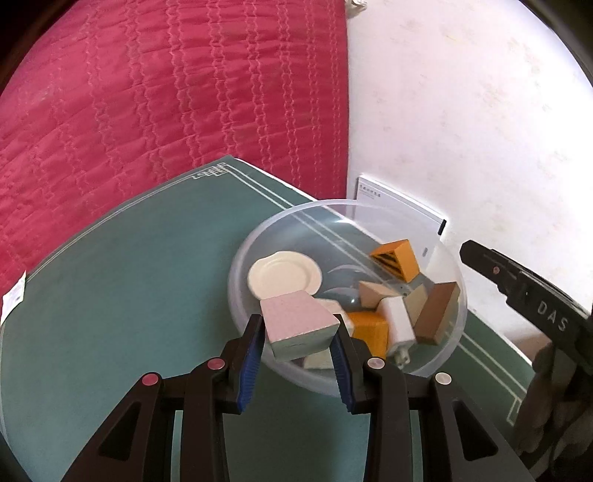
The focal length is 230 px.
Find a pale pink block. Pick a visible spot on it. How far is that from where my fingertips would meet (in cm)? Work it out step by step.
Where the fingertips would meet: pixel (297, 320), depth ≈ 13.1 cm
Pale pink block: pixel (296, 326), depth ≈ 9.9 cm
Ahead = object depth - fingertip depth = 9.9 - 13.1 = -3.2 cm
Right of the fingertips ≈ 0.0 cm
Down from the fingertips ≈ -0.6 cm
Straight-line distance = √(ahead² + right² + down²) = √((-3.2)² + 0.0² + (-0.6)²) = 3.3 cm
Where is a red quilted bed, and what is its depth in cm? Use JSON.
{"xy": [166, 93], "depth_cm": 35.1}
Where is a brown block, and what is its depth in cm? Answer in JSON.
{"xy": [437, 314], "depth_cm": 16.4}
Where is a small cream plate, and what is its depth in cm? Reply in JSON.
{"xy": [283, 278], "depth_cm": 20.7}
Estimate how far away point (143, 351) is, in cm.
17.6
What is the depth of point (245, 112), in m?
0.506
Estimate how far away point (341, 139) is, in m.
0.774
